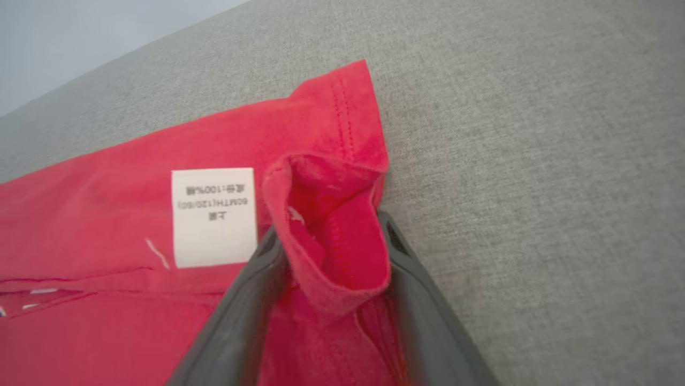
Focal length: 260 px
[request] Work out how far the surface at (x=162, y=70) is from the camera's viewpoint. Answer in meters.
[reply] 0.214 meters.
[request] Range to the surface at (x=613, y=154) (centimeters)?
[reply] 8.9 centimeters.
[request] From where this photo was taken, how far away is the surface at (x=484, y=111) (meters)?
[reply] 0.109 meters.
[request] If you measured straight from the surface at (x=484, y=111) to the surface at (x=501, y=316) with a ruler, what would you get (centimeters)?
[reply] 8.1 centimeters.
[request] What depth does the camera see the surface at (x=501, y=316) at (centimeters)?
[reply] 7.9 centimeters.
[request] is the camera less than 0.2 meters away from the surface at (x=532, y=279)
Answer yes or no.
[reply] Yes.
